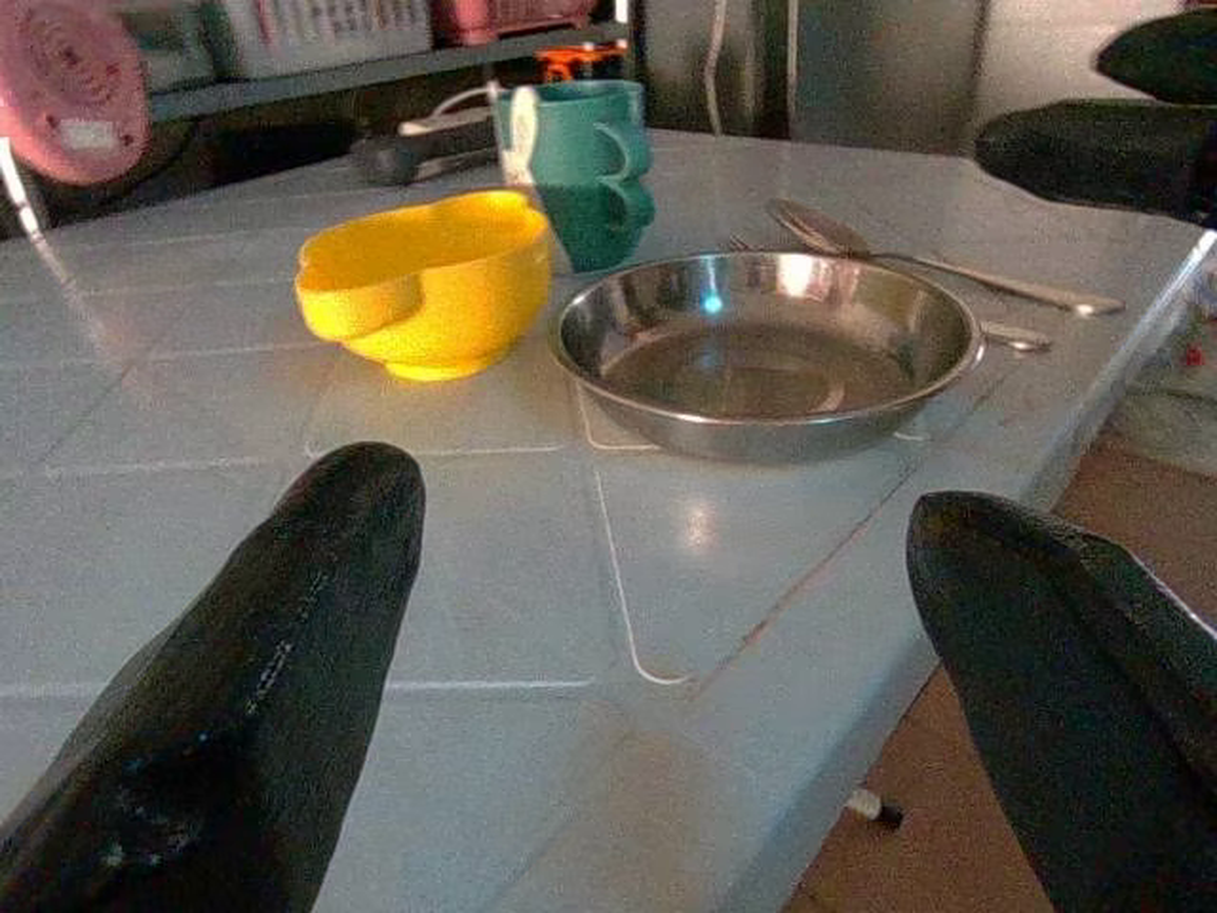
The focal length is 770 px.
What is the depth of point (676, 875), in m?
0.149
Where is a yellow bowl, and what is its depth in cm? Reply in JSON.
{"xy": [428, 290], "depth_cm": 30.2}
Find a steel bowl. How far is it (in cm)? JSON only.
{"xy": [753, 356], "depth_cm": 33.4}
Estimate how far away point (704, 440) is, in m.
0.266
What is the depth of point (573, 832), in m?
0.159
